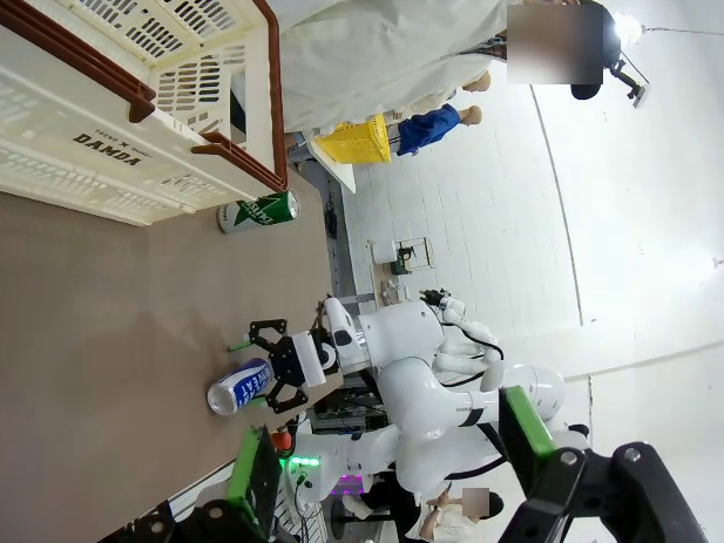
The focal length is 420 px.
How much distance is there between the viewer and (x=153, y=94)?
239 mm

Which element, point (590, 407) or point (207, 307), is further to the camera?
point (590, 407)

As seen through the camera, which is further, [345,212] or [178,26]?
[345,212]

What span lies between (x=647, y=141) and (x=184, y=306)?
5271mm

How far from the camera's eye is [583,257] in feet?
13.935

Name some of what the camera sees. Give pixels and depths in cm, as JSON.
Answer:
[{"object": "basket", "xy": [95, 157], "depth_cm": 29.4}]

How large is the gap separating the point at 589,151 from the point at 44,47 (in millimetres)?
5150

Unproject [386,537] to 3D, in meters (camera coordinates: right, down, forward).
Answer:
(0.235, 2.650, 3.639)

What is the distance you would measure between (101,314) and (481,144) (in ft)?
15.913

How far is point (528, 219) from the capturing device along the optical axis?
175.89 inches

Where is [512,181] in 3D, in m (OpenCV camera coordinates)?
(1.702, -1.046, 4.549)

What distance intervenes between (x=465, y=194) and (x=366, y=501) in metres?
3.465

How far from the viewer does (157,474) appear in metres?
0.436

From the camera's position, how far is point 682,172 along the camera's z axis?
3886 millimetres

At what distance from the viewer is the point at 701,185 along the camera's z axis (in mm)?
3792

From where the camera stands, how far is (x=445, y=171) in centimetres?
480.1

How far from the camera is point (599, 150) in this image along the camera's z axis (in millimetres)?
4248

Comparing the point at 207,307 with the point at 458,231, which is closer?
the point at 207,307
